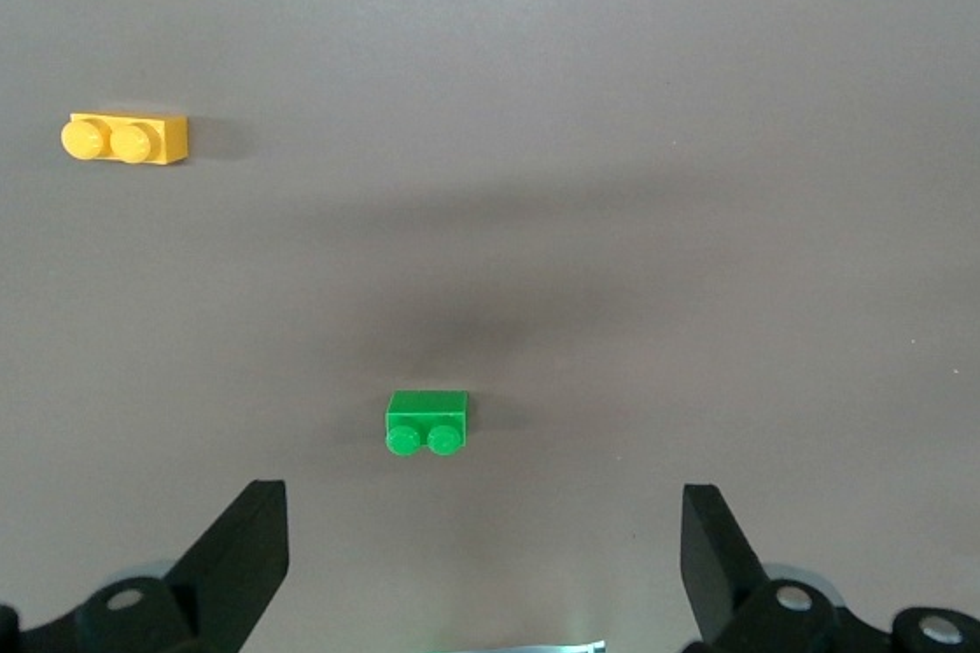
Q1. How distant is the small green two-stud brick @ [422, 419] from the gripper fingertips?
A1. About 39.7 cm.

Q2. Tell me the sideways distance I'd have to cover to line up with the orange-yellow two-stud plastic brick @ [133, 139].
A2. Left: 25.7 cm.

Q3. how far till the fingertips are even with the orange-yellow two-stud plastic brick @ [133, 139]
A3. About 29.9 cm.

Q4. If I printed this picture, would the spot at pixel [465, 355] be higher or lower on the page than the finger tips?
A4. Higher.

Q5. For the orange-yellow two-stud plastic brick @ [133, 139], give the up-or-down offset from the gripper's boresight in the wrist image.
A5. Up: 10.7 cm.

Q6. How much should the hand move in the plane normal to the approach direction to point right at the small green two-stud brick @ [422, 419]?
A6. Left: 7.7 cm / down: 11.2 cm.

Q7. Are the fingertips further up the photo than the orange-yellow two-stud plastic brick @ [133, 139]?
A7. No.

